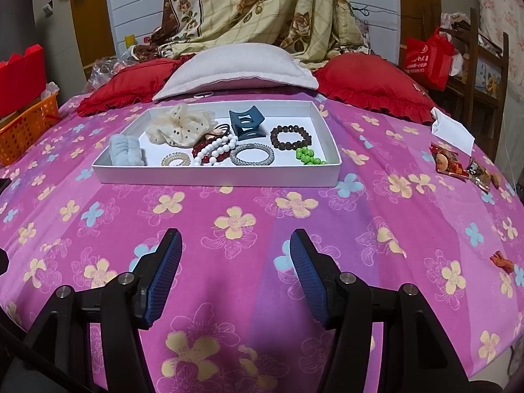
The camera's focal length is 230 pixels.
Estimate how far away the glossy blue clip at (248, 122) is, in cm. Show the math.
True size ≈ 5.0 cm
Opposite edges: (231, 125), (263, 120)
Apparent size = √((263 − 231)² + (125 − 120)²) = 32 px
Distance = focal length × true size ÷ apparent size = 230 × 5.0 ÷ 32 = 35.9 cm
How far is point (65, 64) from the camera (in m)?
1.225
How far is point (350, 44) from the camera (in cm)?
87.3
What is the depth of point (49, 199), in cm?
28.5
